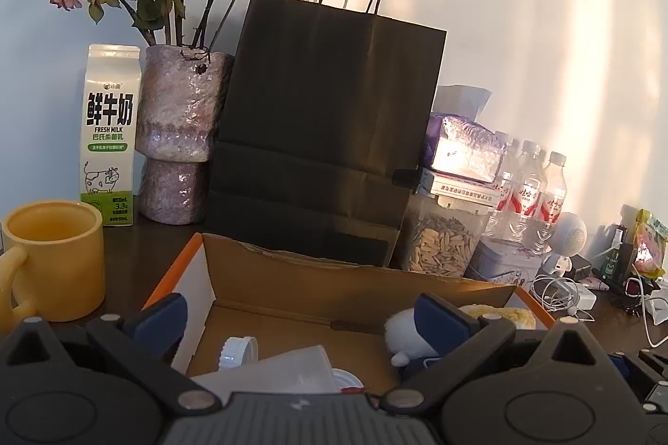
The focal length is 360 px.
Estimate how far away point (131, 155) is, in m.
0.410
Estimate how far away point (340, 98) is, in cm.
41.9
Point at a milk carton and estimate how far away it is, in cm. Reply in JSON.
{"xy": [111, 84], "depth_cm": 36.3}
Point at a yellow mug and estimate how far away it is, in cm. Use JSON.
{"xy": [50, 263], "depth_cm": 21.8}
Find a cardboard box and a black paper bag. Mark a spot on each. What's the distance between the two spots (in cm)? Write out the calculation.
Cardboard box: at (286, 299), depth ≈ 32.0 cm
Black paper bag: at (331, 91), depth ≈ 41.8 cm
Difference across the image ≈ 23.2 cm
Depth difference = 41.8 - 32.0 = 9.8 cm
Distance = √(difference across the image² + depth difference²) = √(23.2² + 9.8²) = 25.2 cm
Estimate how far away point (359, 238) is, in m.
0.461
